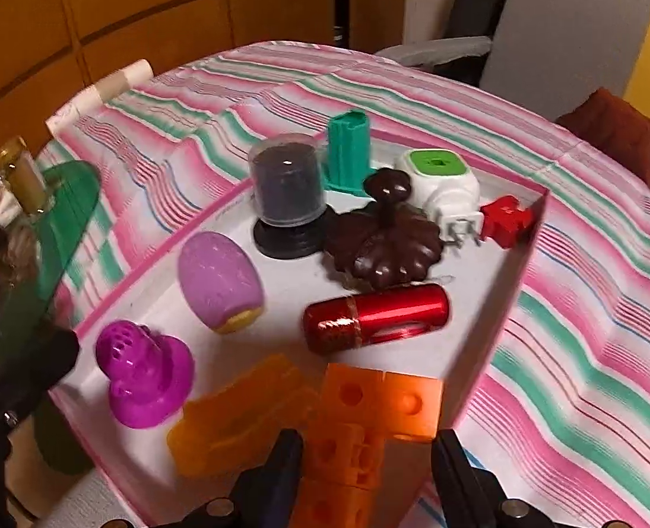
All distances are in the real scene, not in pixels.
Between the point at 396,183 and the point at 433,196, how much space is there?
5.3 cm

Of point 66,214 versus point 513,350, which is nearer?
point 513,350

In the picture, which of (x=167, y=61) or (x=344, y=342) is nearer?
(x=344, y=342)

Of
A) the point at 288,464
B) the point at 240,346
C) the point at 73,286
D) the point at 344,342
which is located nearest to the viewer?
the point at 288,464

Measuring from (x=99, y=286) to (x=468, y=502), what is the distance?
264 millimetres

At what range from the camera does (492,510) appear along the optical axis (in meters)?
0.061

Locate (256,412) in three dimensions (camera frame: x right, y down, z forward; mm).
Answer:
(-28, 57, 135)

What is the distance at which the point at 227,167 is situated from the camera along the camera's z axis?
1.081 feet

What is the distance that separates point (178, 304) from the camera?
0.697ft

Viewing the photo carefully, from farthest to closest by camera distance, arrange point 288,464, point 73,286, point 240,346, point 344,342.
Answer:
point 73,286 > point 240,346 > point 344,342 > point 288,464

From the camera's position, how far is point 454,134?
339 mm

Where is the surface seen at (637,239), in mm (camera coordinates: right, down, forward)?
(275, -40, 239)

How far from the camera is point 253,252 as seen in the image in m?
0.237

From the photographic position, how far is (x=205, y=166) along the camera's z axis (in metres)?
0.333

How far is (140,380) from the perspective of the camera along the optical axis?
0.496 feet

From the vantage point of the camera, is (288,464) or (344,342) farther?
(344,342)

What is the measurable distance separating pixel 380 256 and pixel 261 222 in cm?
9.3

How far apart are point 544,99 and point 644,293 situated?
2.605 ft

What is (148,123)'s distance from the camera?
45.2cm

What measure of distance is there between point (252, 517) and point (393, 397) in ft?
0.189

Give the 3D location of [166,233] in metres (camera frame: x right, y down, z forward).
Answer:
(-0.121, -0.028, 0.262)

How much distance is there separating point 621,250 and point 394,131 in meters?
0.239

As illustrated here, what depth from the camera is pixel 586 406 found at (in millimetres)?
151
